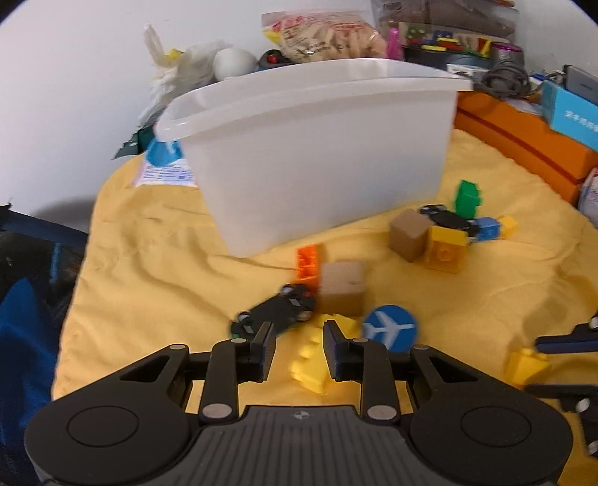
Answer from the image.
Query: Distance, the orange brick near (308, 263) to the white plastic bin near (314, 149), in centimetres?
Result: approx 8.9 centimetres
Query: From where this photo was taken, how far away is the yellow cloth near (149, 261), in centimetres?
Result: Maybe 25.3 centimetres.
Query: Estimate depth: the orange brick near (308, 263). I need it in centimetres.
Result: Depth: 21.9 centimetres.
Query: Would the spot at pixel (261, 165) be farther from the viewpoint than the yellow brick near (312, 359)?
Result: Yes.
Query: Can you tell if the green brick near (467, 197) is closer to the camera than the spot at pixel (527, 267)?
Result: No.
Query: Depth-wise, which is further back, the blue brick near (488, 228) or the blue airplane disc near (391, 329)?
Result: The blue brick, by depth.
